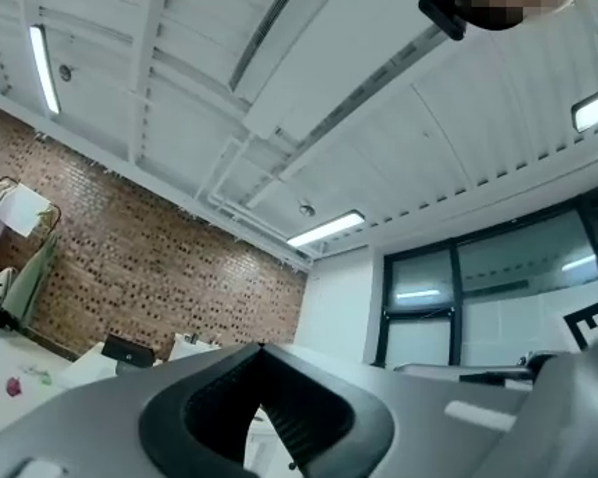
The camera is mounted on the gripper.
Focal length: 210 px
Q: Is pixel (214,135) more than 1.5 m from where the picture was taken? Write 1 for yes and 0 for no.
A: 1
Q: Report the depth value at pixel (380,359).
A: 2.37 m
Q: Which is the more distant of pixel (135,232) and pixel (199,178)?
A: Pixel (199,178)
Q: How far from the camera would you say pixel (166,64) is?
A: 1.33 m
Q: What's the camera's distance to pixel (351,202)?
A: 2.63 m
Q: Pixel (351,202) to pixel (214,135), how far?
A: 1.80 m
